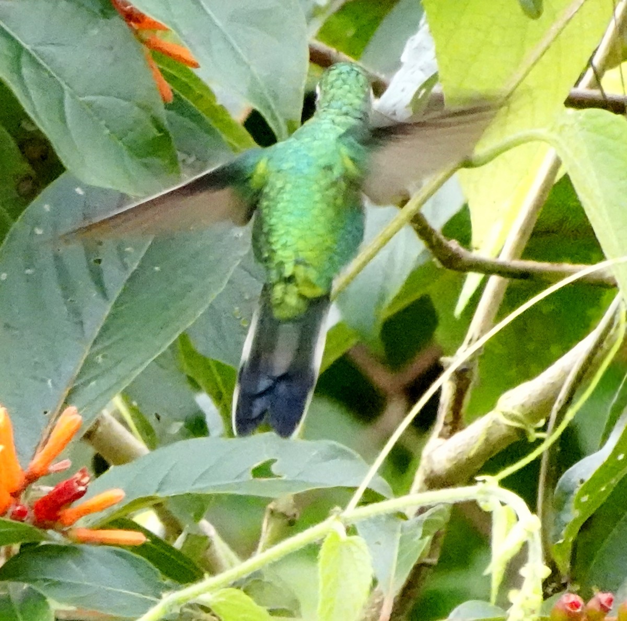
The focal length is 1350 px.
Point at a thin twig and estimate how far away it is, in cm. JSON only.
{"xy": [498, 266], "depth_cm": 30.6}
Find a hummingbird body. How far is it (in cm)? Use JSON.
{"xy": [302, 226], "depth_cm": 33.3}
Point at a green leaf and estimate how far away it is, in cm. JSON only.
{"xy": [234, 468], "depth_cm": 27.9}
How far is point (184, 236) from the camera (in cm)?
31.0
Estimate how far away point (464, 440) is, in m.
0.319
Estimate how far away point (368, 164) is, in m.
0.332
